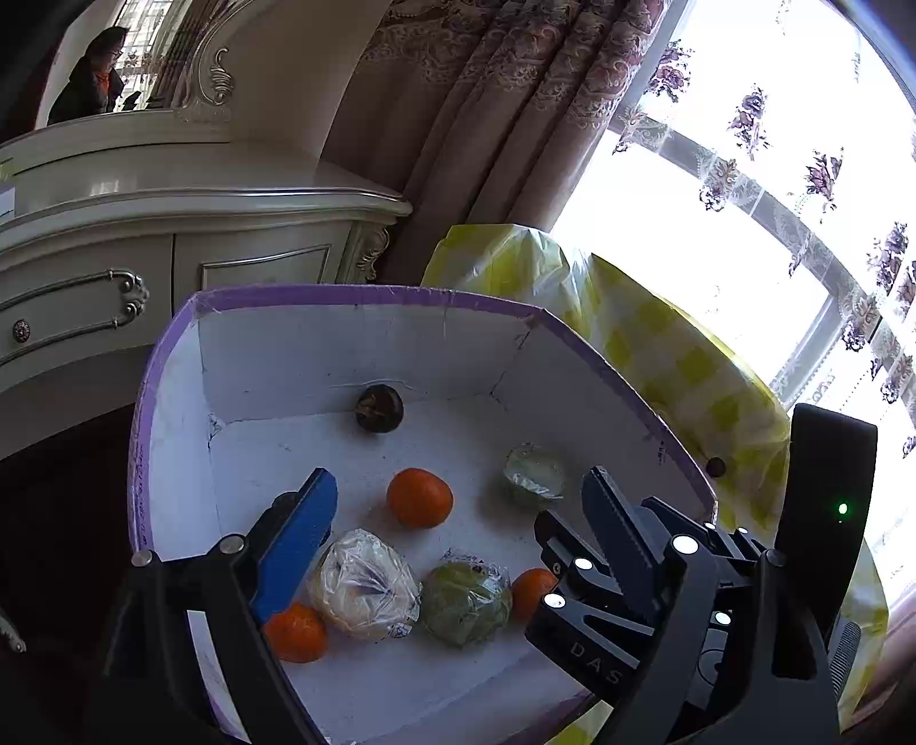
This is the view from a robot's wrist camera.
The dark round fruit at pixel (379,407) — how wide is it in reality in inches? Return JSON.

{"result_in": 1.6}

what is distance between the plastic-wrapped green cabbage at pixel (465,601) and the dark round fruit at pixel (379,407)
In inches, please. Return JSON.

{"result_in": 6.5}

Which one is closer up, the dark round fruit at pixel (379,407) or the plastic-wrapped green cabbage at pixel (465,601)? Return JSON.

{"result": "plastic-wrapped green cabbage"}

